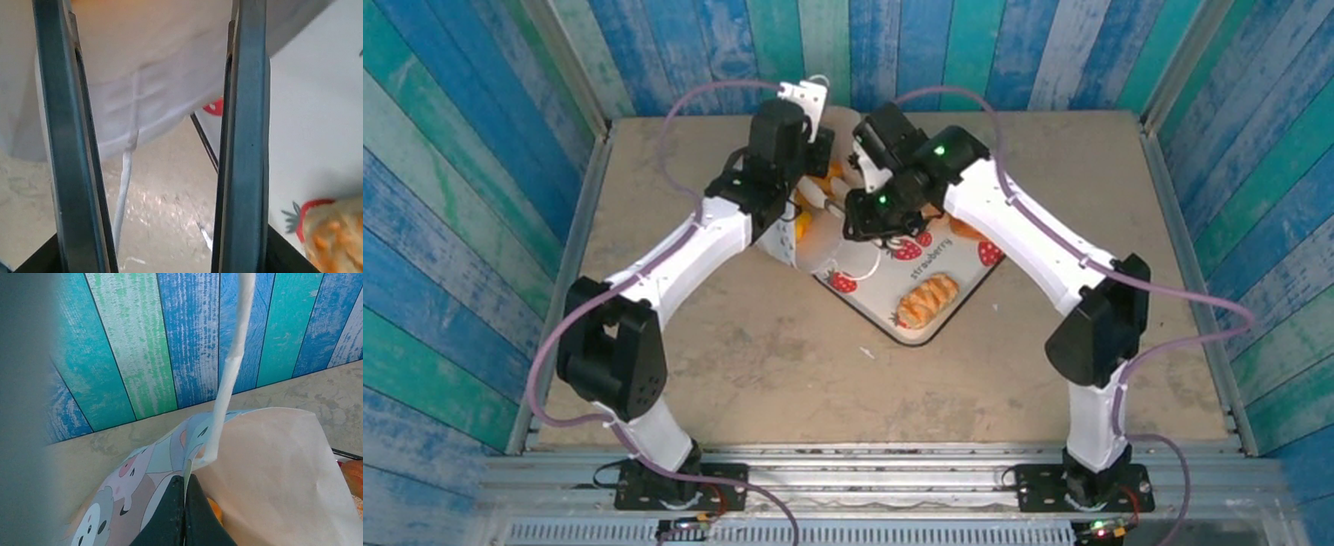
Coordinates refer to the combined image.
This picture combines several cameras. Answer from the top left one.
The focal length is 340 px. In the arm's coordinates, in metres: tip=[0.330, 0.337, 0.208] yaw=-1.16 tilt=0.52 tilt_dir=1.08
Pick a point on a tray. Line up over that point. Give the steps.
Tray: at (353, 66)
Where the gripper would land: (166, 232)
Error right in the image ≈ 0.074 m
Error up in the image ≈ 0.053 m
Image right, in the arm's axes = (cos(yaw), sin(yaw)) = (cos(-1.16), sin(-1.16)) = (0.399, -0.917)
Image up, in the arm's axes = (-sin(yaw), cos(yaw)) = (0.917, 0.399)
Move = error right · image right + error up · image up = 0.074 · (0.399, -0.917) + 0.053 · (0.917, 0.399) = (0.078, -0.047) m
New position = tip + move = (0.330, 0.337) + (0.078, -0.047) = (0.408, 0.290) m
Length of the move = √(0.078² + (-0.047)²) = 0.091 m
Lined up before moving (within 0.02 m)? 0.091 ≥ 0.02, so no
